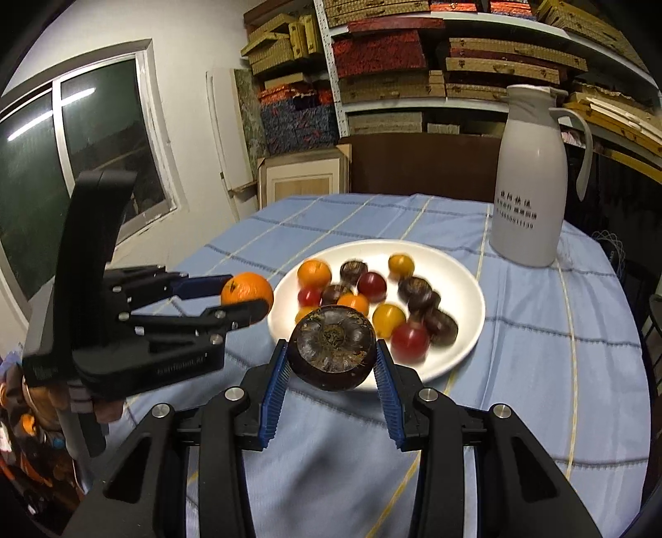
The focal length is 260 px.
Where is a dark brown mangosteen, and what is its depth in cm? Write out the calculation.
Location: (332, 347)
Edge pixels: (289, 343), (375, 352)
Size in the image = √((375 - 289)² + (352 - 343)²) = 86 px
Actual size ≈ 3.9 cm
Depth = focal length × actual size / size in the image = 260 × 3.9 / 86 = 11.8 cm
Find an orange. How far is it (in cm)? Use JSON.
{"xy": [247, 290], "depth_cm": 18.6}
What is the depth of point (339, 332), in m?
0.115
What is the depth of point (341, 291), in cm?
31.2
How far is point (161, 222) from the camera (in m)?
1.126
